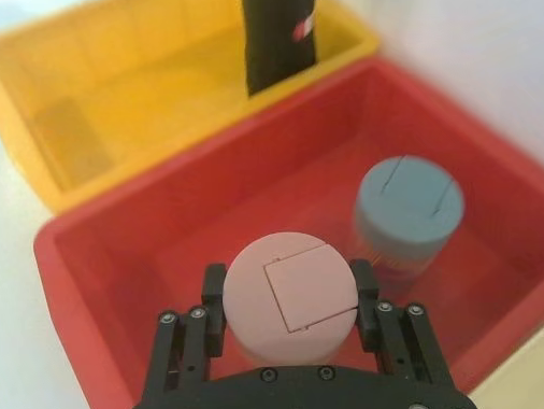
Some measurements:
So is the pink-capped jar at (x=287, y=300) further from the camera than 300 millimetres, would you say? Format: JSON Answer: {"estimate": false}
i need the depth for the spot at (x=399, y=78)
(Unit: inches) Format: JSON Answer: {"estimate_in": 10.6}
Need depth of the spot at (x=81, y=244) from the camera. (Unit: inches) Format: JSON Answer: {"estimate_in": 8.9}
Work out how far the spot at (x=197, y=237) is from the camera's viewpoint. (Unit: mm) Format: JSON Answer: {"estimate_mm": 283}
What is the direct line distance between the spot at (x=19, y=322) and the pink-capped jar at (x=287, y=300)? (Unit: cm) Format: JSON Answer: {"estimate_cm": 19.6}
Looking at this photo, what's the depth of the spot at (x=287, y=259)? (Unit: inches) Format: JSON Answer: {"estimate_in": 6.5}
